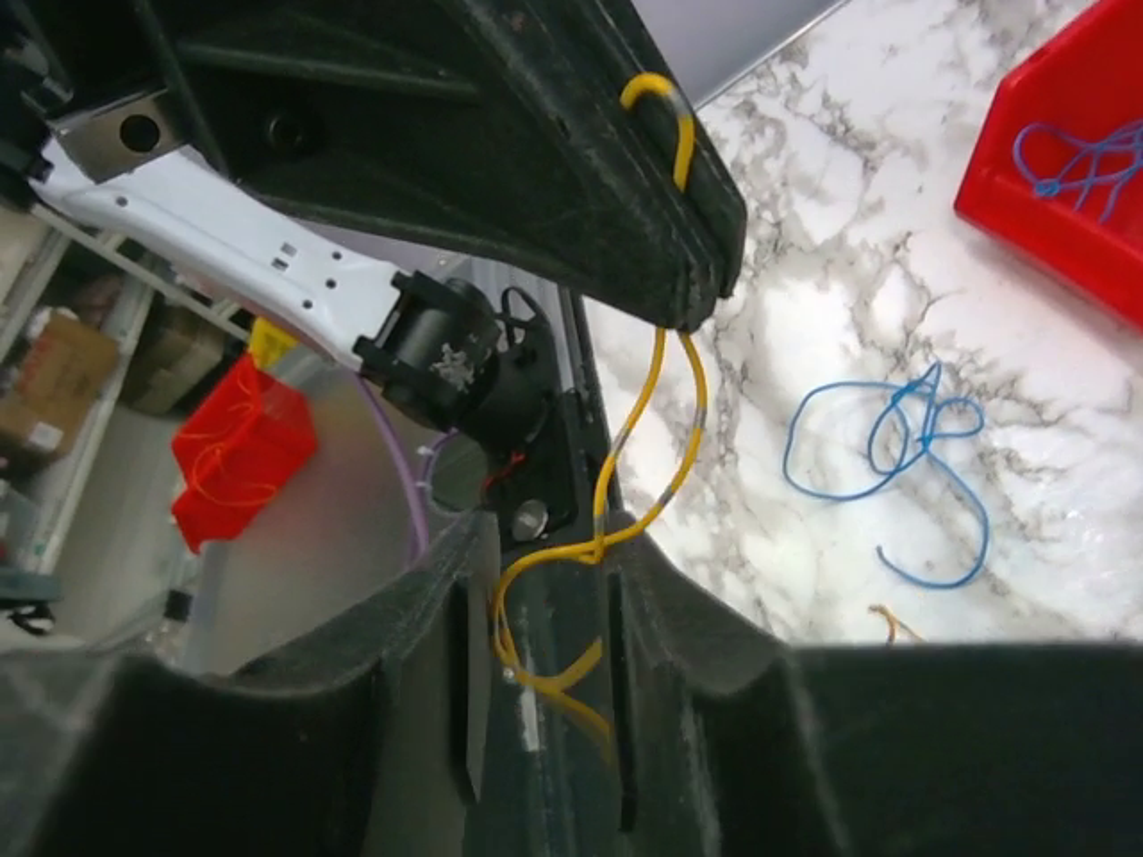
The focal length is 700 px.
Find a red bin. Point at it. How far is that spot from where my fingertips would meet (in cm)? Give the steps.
Where the fingertips would meet: at (547, 525), depth ≈ 14.9 cm
Red bin: at (247, 438), depth ≈ 67.7 cm
Forward = object depth − fingertip depth = 67.7 − 14.9 = 52.8 cm
Right of the fingertips ≈ -31.3 cm
Down from the fingertips ≈ -1.4 cm
Total distance = √(forward² + right² + down²) = √(52.8² + (-31.3)² + (-1.4)²) = 61.4 cm
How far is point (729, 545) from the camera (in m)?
0.386
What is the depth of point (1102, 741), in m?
0.031
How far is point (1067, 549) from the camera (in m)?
0.289
